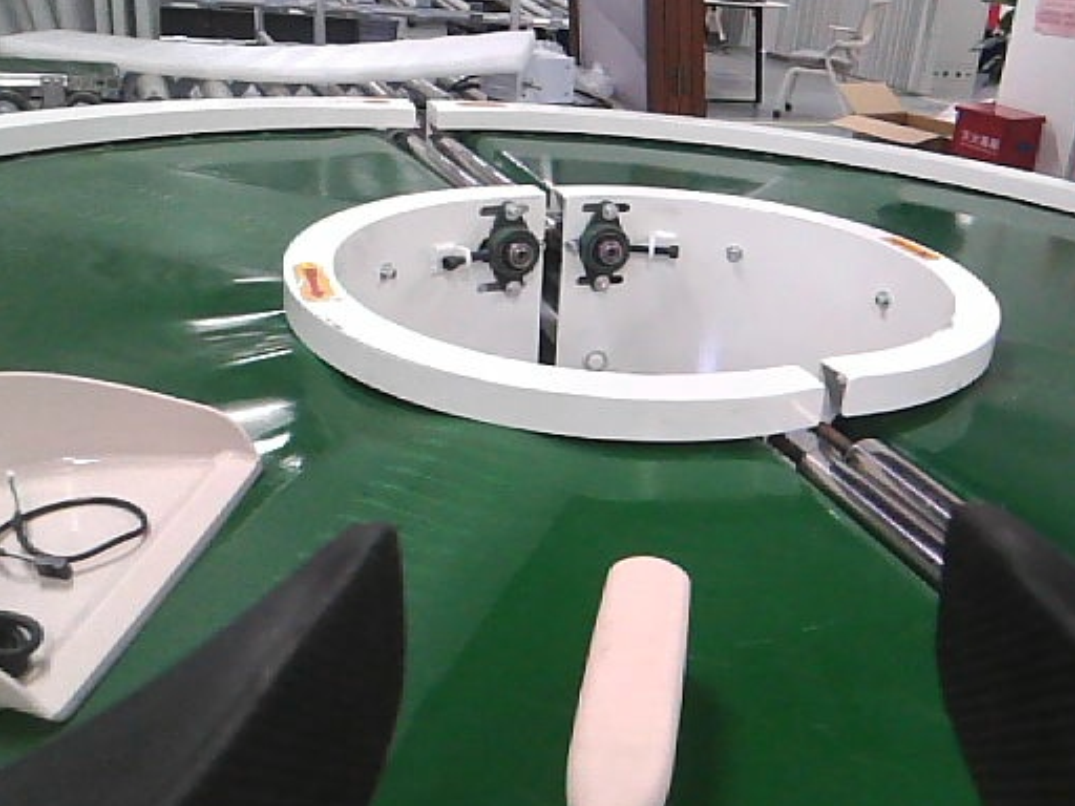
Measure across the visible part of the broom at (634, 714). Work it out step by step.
Real size ≈ 3.7 cm
Opposite edges: (579, 707), (679, 721)
Apparent size = √((679 − 579)² + (721 − 707)²) = 101 px
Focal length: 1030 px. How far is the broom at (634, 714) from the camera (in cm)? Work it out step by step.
Distance = focal length × real size / apparent size = 1030 × 3.7 / 101 = 37.7 cm
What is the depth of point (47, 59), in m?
2.054
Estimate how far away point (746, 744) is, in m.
0.450
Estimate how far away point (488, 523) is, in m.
0.593
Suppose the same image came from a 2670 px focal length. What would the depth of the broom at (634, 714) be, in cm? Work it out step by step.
Distance = focal length × real size / apparent size = 2670 × 3.7 / 101 = 97.8 cm
